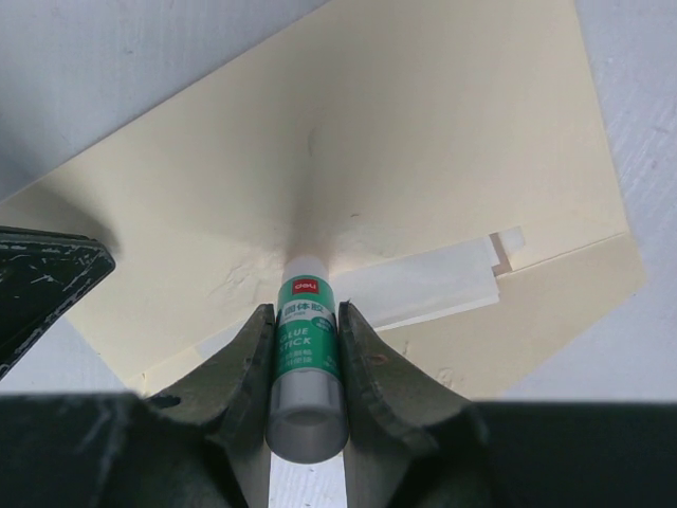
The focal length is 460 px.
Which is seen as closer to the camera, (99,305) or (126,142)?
(126,142)

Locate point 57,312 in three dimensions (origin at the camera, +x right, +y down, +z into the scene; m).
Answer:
(-0.099, 0.021, 0.153)

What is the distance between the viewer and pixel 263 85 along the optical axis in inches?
5.72

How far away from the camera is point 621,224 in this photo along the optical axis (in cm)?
16.2

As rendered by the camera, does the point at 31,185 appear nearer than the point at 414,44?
No

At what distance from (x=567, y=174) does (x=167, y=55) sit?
0.14 metres

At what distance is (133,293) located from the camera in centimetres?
18.4

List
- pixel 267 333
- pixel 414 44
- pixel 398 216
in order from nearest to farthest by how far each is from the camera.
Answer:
pixel 267 333 < pixel 414 44 < pixel 398 216

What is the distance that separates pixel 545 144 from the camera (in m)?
0.15

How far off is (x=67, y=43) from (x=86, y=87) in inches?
0.54

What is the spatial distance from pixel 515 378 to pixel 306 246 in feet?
0.35

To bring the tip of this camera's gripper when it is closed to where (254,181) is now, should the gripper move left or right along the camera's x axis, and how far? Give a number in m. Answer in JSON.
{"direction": "left", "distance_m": 0.019}

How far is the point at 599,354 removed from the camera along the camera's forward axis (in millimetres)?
187

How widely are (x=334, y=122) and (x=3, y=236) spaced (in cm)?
11.1

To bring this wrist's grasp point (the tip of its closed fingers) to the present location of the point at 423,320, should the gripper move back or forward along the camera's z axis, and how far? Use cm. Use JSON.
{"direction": "forward", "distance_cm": 3.4}

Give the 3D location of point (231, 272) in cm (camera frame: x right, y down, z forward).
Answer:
(-4.3, 0.7, 17.7)

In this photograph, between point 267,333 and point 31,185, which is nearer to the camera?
point 267,333

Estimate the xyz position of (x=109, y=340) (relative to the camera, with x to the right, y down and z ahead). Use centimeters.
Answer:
(-10.3, 3.9, 19.6)

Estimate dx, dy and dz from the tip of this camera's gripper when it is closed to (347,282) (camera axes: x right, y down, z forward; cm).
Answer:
(1.4, -0.8, 2.7)

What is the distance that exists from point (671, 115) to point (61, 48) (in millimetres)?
196

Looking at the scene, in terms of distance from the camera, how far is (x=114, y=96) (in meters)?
0.15

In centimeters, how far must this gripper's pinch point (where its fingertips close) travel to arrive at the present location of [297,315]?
1.5

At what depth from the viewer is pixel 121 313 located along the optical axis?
0.19 m

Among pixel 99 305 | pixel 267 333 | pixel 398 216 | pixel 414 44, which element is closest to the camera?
pixel 267 333

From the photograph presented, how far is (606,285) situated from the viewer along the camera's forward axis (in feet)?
0.57

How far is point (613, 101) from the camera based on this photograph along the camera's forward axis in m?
0.14

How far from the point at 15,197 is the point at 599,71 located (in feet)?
0.68
